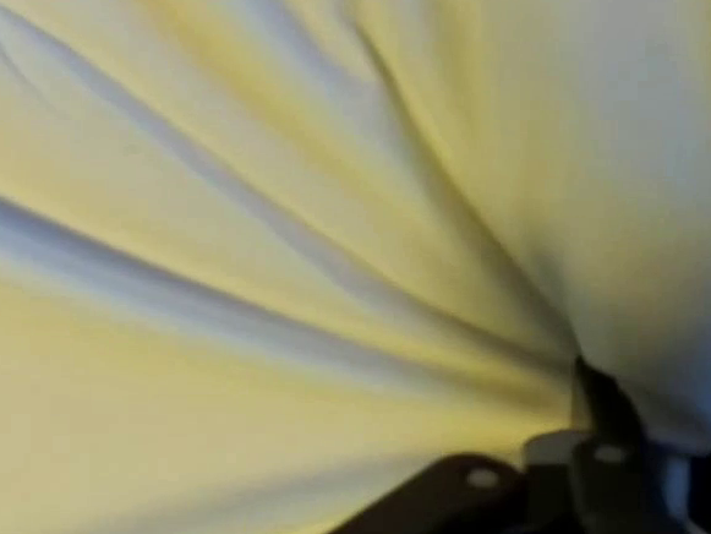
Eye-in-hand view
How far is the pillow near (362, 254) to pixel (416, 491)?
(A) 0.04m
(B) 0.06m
(B)
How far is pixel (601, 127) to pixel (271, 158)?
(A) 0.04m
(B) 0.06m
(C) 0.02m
(B)
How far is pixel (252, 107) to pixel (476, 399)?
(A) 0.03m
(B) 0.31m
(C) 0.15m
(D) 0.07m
(D)
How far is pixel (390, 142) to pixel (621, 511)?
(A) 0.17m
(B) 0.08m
(B)
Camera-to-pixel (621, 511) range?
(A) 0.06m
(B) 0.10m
(B)
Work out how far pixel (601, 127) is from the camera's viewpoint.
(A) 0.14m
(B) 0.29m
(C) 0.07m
(A)
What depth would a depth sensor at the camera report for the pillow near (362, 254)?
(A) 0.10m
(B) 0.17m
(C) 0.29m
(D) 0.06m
(B)
